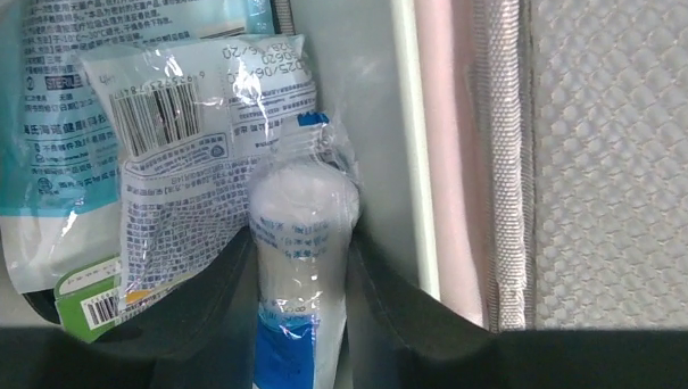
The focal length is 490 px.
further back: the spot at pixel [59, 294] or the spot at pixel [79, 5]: spot at pixel [59, 294]
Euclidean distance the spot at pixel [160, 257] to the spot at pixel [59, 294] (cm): 2.9
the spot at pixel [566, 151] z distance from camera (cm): 12.4
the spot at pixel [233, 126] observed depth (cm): 12.4
